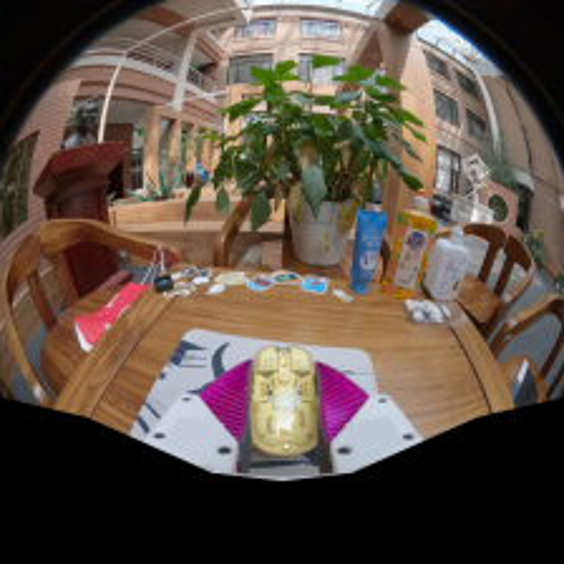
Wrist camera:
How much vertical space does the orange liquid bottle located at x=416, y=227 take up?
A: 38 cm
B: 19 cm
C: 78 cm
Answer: B
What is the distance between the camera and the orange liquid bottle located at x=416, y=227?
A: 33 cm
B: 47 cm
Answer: A
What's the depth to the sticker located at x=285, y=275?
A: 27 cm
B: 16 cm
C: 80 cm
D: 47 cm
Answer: D
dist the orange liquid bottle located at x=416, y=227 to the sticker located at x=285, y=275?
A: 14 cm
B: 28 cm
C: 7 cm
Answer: B
